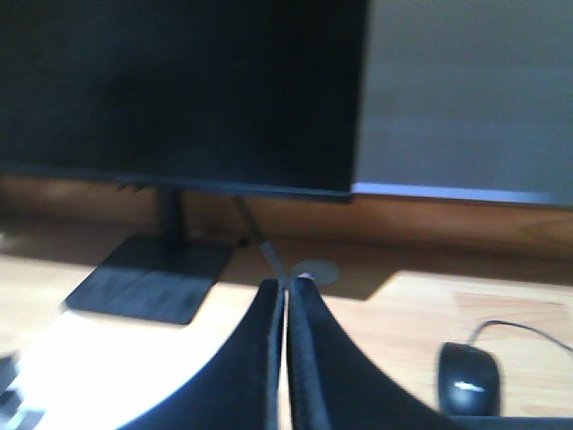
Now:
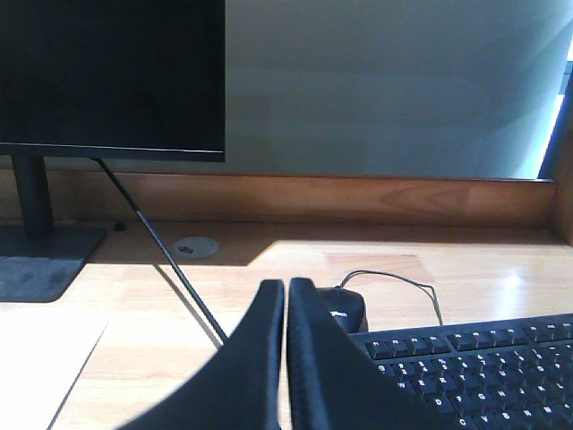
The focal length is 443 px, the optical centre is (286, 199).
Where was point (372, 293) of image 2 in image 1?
[508, 352]
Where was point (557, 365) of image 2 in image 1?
out of view
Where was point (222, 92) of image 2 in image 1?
[351, 136]
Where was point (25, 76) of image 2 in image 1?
[166, 121]
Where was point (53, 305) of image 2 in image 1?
[186, 330]
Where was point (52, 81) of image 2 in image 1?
[189, 126]
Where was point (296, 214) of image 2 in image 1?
[421, 240]
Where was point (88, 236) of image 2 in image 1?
[216, 253]
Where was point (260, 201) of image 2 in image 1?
[382, 224]
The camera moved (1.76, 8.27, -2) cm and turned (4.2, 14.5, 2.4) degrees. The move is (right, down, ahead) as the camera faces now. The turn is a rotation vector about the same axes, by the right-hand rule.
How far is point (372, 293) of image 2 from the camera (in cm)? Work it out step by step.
Same point in image 1: (508, 352)
Lens distortion: small
Corrected for the turn = (508, 352) rotated by (-4.2, -14.5, -2.4) degrees = (391, 367)
Shift in y = 367 - 293 = 74 px
Pixels from centre = 367 - 199 = 168 px
Depth = (focal length · move down - pixels from centre · move ahead) / shift = (443 · 8.27 - 168 · (-2)) / 74 = (3663.61 - (-336)) / 74 = 3999.61 / 74 = 54.0 cm
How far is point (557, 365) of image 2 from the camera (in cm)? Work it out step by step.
Same point in image 1: out of view, so can't triangulate
Depth ≈ 40.8 cm
